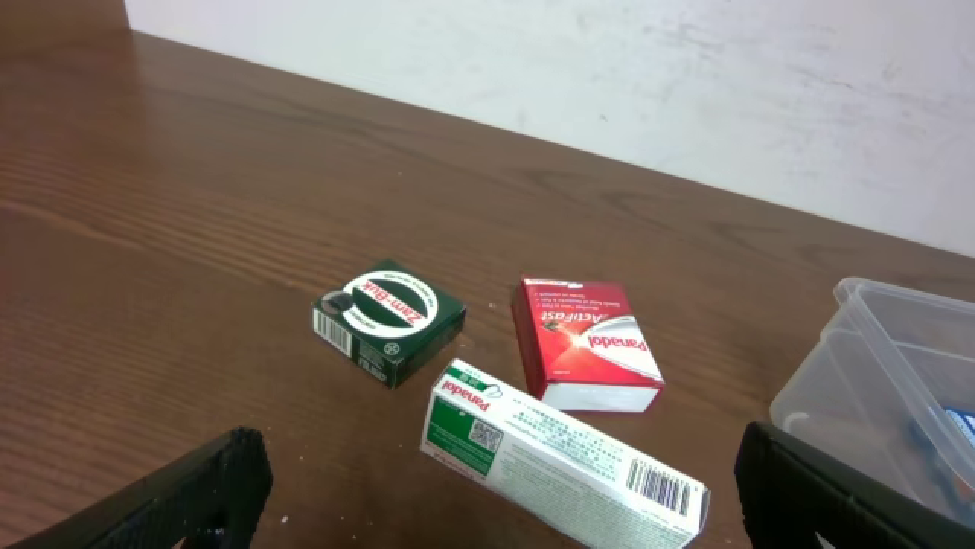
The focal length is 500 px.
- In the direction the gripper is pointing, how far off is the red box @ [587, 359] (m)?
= 0.161
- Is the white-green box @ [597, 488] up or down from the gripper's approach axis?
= down
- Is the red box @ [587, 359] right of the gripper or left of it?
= right
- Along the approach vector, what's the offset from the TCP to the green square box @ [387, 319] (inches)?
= 6.7
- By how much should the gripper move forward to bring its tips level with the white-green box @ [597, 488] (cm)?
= 7.1
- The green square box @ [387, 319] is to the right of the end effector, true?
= No.
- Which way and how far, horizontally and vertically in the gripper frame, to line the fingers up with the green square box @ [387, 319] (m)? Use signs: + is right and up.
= [-0.058, -0.073]
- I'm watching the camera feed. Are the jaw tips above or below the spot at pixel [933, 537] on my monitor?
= Above.
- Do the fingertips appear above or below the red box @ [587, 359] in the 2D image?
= Below.
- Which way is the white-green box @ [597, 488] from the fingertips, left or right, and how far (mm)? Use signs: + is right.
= 44
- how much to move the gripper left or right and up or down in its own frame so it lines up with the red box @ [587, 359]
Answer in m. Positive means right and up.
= [0.054, -0.094]
